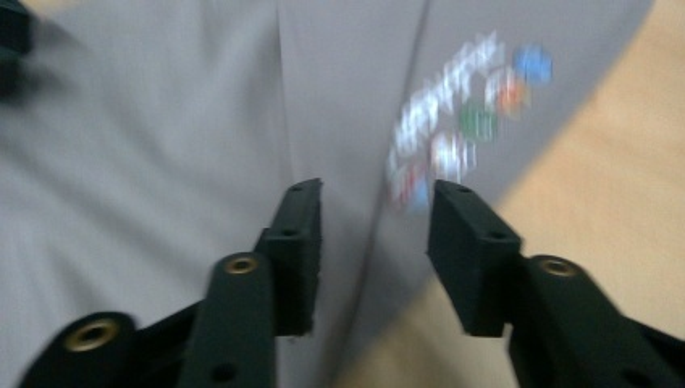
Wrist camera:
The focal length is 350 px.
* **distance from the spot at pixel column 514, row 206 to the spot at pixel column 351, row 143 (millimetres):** 77
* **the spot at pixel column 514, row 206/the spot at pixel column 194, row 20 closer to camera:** spot at pixel column 514, row 206
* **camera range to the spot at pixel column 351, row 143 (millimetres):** 169
